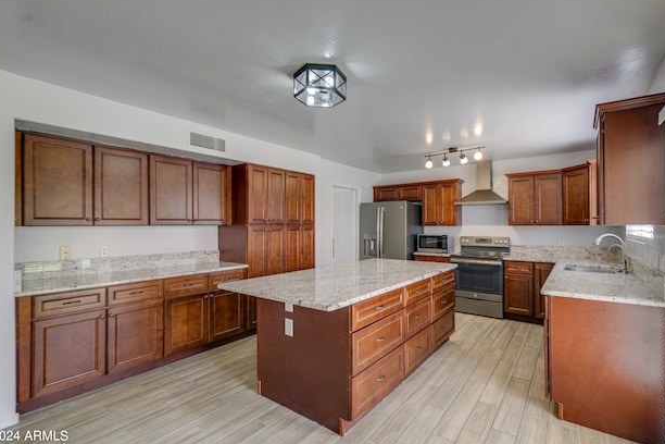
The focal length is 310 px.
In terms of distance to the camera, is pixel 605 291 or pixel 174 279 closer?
pixel 605 291

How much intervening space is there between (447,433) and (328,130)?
312cm

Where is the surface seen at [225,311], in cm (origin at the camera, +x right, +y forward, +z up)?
(-121, 352, -102)

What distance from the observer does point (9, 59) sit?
214cm

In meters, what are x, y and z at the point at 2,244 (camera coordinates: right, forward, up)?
(-2.34, 2.24, -0.16)

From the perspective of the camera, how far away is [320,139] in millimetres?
4131

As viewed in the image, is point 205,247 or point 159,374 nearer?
point 159,374

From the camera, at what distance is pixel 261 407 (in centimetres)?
235

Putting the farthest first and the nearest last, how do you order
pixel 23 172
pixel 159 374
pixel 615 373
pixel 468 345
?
pixel 468 345 > pixel 159 374 > pixel 23 172 > pixel 615 373

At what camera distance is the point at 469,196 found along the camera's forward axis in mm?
5332

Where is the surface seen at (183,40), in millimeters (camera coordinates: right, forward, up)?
(-914, 1920, 1108)

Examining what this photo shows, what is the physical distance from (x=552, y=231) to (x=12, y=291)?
20.8 feet

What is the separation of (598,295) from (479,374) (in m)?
1.31

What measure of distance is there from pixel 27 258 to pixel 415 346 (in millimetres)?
3441

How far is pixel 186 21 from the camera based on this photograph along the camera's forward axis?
5.70 feet

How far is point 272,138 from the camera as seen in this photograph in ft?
13.4

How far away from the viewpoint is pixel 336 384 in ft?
6.72

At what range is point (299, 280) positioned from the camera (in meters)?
2.60

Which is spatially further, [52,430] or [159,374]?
[159,374]

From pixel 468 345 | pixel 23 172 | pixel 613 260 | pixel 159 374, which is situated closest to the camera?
pixel 23 172

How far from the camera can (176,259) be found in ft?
11.9

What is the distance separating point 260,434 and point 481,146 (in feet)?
14.0

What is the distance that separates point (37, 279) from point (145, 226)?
96cm
